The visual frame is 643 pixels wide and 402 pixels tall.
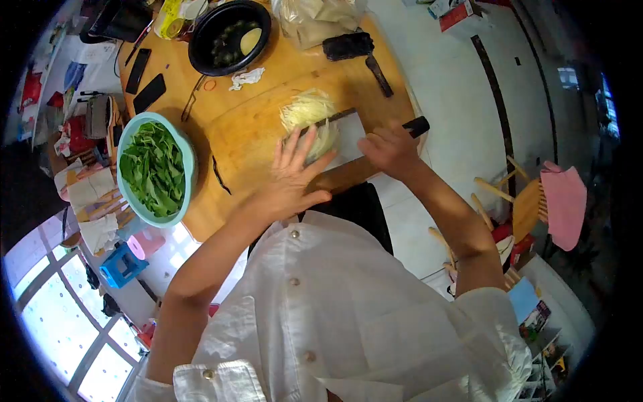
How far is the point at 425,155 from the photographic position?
1162mm

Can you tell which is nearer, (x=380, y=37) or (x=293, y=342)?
(x=293, y=342)

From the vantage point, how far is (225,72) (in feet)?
1.183

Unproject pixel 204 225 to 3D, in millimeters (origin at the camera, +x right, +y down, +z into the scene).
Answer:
(-333, 91, 571)

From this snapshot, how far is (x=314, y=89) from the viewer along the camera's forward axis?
16.06 inches

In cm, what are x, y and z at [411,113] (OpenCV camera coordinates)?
(24.2, -20.2, 43.2)

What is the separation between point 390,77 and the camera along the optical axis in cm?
40.2

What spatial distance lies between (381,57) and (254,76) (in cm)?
30.8

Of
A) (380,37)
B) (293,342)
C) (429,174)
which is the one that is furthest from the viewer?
(380,37)

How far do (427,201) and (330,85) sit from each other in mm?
320

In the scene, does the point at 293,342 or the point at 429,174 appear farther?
the point at 429,174

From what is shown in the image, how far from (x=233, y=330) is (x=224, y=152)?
0.426 meters

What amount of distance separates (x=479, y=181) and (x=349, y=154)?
4.846 ft

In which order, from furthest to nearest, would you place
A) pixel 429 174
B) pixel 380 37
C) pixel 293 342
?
pixel 380 37
pixel 429 174
pixel 293 342

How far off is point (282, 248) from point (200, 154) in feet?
1.303

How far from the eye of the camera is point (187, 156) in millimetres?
379

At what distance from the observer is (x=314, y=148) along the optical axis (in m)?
0.374

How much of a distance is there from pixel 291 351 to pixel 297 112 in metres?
0.405

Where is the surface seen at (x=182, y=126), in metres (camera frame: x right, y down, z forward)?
(-0.364, -0.197, 0.471)

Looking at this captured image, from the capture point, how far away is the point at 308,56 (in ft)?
1.317

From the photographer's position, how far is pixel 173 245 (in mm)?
1559

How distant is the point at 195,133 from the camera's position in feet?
1.548

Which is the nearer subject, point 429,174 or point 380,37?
point 429,174
